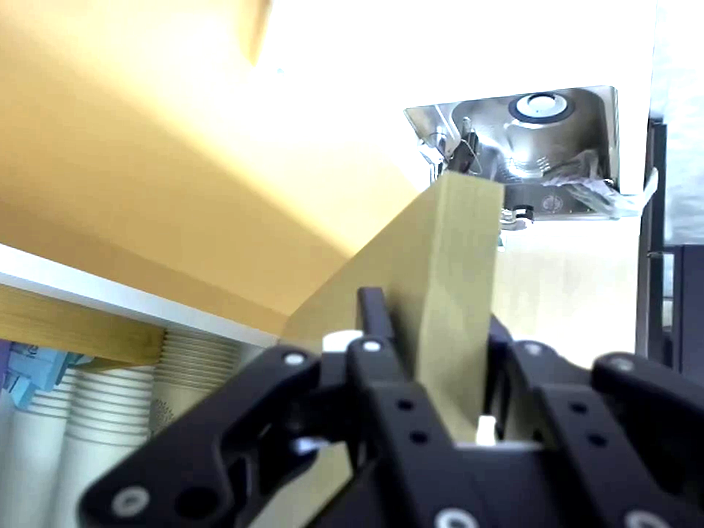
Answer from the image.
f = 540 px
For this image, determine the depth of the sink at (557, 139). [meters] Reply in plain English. 1.82 m or so.
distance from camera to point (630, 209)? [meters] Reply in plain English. 1.79 m, roughly.
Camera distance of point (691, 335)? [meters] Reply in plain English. The camera is 4.41 m from point (691, 335).
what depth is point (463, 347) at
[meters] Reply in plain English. About 0.14 m from the camera.
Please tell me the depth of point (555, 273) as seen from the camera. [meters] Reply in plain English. Roughly 2.08 m from the viewpoint.
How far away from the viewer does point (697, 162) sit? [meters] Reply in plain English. Looks like 3.34 m.
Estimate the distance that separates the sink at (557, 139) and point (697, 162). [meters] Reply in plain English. Straight line: 2.06 m.
